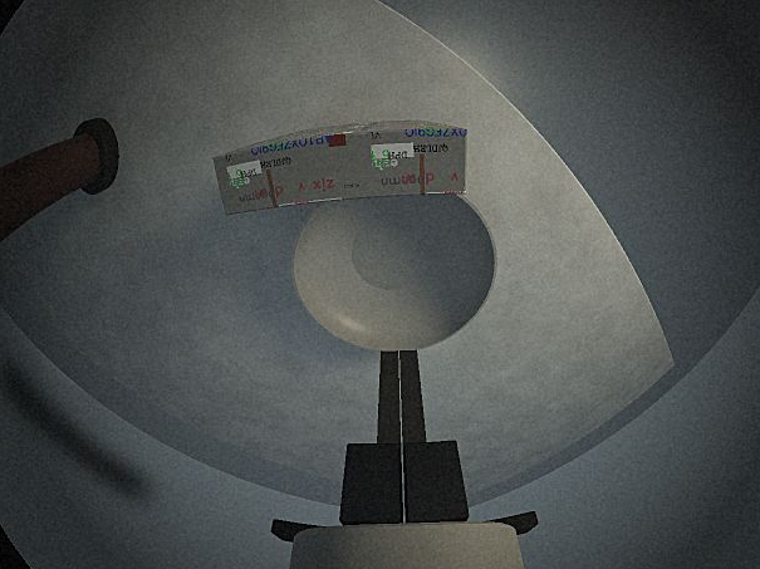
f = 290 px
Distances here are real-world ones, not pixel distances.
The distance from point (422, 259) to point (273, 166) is 20 cm.
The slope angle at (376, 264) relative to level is 0°.
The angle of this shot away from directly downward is 33°.
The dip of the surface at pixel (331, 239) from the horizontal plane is 27°.
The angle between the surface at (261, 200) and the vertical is 90°.
